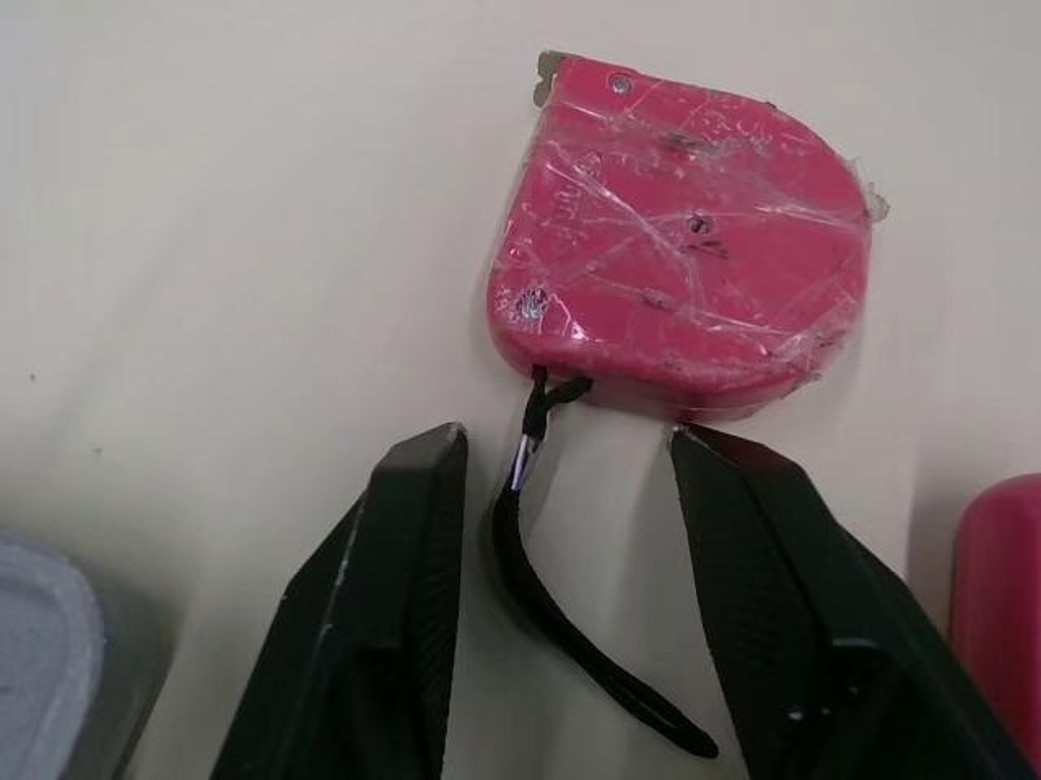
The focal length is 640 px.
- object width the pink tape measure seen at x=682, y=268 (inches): 2
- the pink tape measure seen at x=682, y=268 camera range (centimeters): 10
